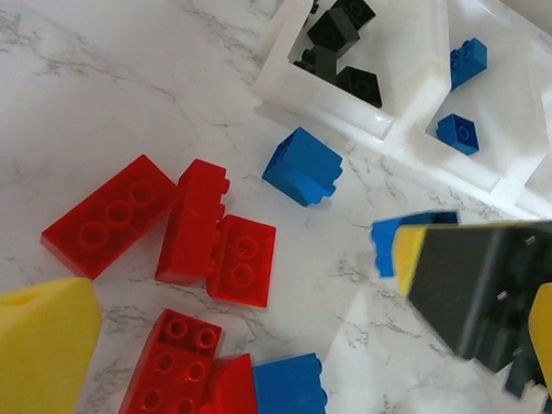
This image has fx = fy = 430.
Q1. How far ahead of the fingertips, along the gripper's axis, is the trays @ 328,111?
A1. Around 216 millimeters to go.

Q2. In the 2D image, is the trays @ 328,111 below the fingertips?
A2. No.

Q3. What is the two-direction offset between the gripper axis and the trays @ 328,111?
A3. Move 8 millimeters to the right and 41 millimeters down.

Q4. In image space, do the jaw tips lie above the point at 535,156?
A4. No.

